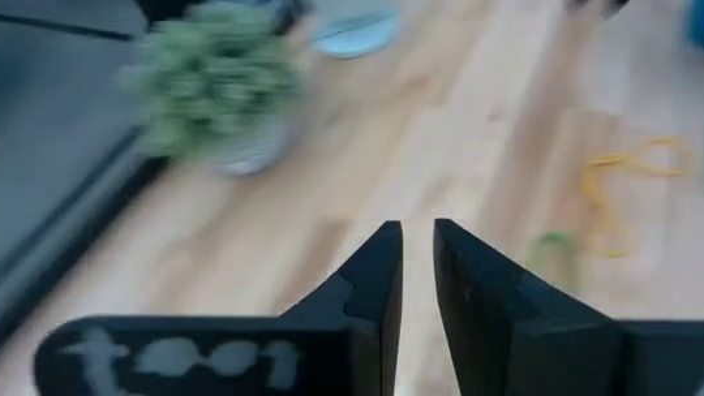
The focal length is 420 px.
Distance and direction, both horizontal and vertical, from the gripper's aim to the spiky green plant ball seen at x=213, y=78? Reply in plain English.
In the wrist camera view, aligning the jaws with the spiky green plant ball seen at x=213, y=78 takes a move of 5.6 inches left and 0.3 inches up.
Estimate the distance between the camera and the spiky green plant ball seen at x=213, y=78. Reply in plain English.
The z-distance from the camera to the spiky green plant ball seen at x=213, y=78 is 12.8 inches.
